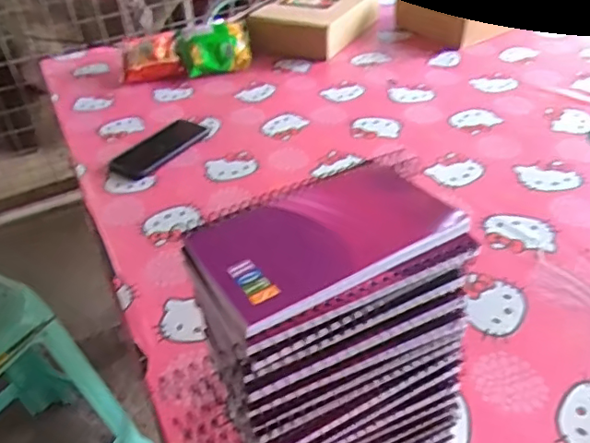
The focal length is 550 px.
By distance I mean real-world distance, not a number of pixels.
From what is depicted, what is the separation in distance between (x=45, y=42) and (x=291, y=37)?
62.1cm

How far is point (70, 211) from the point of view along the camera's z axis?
1489mm

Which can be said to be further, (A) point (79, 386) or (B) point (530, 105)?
(A) point (79, 386)

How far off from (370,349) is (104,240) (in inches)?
20.68

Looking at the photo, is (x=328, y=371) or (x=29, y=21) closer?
(x=328, y=371)

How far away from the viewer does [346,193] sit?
31.7cm

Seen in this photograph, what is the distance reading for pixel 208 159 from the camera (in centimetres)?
86.5

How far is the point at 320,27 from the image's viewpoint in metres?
1.128

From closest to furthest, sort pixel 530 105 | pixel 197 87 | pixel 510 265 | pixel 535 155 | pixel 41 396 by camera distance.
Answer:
pixel 510 265 < pixel 535 155 < pixel 530 105 < pixel 197 87 < pixel 41 396

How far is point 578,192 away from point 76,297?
132.1 centimetres

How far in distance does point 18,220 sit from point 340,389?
4.240 feet

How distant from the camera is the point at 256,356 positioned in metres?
0.245

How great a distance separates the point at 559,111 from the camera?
910 mm

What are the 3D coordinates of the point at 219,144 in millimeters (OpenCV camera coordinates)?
(-123, -126, 900)

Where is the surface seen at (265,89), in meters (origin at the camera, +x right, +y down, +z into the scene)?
(-0.058, -0.257, 1.071)

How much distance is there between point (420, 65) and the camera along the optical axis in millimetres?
1109

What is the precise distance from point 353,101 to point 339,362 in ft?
2.586

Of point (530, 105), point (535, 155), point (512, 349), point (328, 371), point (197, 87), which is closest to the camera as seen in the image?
point (328, 371)

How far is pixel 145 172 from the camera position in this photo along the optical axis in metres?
0.843

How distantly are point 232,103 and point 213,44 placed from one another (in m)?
0.180

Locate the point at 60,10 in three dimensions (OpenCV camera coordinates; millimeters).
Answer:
(-549, -493, 1291)

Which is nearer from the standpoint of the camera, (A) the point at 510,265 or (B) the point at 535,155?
(A) the point at 510,265

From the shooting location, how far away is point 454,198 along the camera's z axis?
2.436 feet
